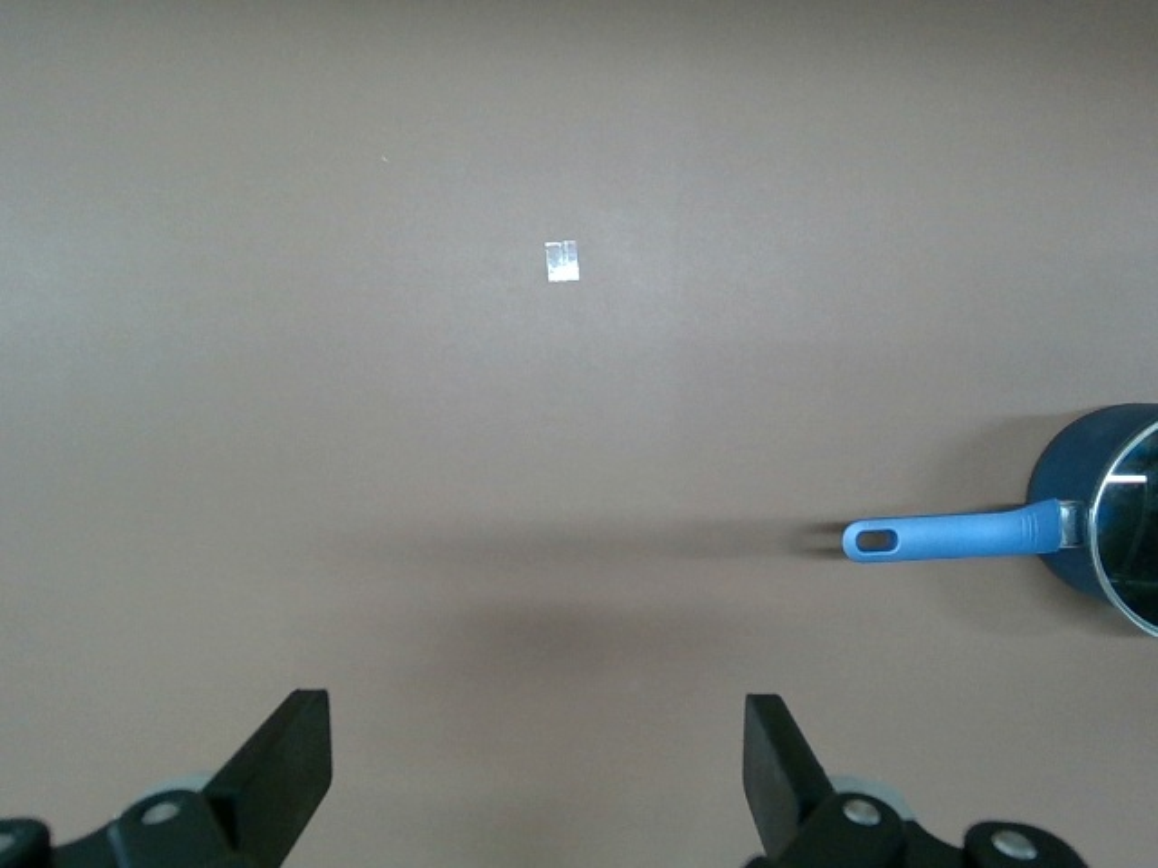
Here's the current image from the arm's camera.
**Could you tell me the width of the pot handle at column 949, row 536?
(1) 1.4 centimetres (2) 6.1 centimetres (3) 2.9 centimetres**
(3)

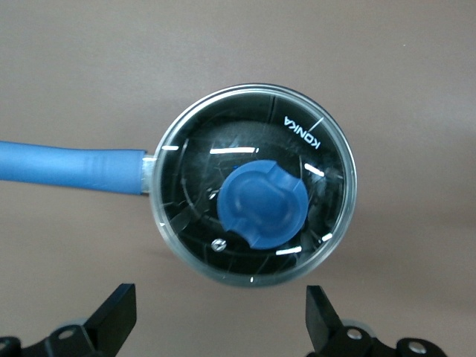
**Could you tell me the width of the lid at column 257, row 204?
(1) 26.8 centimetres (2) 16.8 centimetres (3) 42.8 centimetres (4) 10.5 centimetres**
(2)

